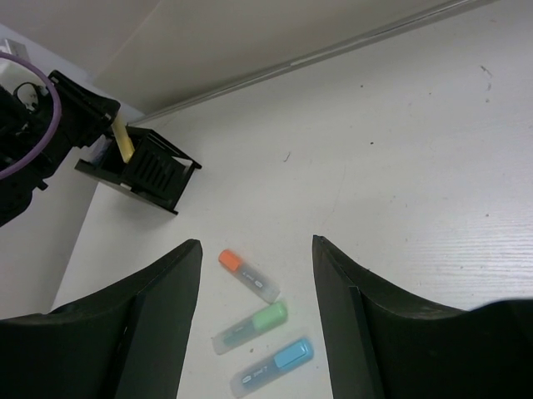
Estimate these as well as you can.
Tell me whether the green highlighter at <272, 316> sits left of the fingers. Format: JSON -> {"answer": false}
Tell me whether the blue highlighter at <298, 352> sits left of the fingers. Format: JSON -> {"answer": false}
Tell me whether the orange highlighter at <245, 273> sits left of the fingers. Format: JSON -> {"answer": true}
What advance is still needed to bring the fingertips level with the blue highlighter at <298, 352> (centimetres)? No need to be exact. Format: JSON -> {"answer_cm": 3}
